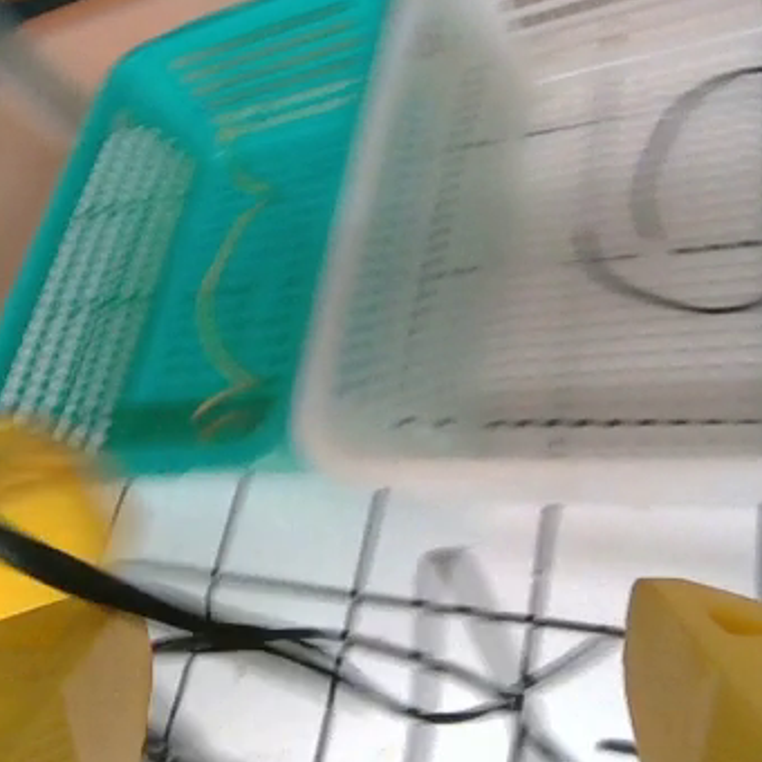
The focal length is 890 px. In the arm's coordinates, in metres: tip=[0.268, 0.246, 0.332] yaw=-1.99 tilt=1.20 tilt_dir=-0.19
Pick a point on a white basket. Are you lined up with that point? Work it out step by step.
White basket: at (476, 359)
Where the gripper would land if lowered vertically: below the picture
Error right in the picture ~ -0.105 m
Error up in the picture ~ 0.252 m
Picture right, in the arm's axes = (cos(yaw), sin(yaw)) = (cos(-1.99), sin(-1.99)) = (-0.407, -0.913)
Picture up, in the arm's axes = (-sin(yaw), cos(yaw)) = (0.913, -0.407)
Move = error right * picture right + error up * picture up = -0.105 * (-0.407, -0.913) + 0.252 * (0.913, -0.407) = (0.273, -0.007) m
Target = tip + move = (0.268, 0.246) + (0.273, -0.007) = (0.541, 0.239) m
Distance to move = sqrt(0.273**2 + (-0.007)**2) = 0.273 m
Lined up (within 0.02 m)? 0.273 >= 0.02, so no
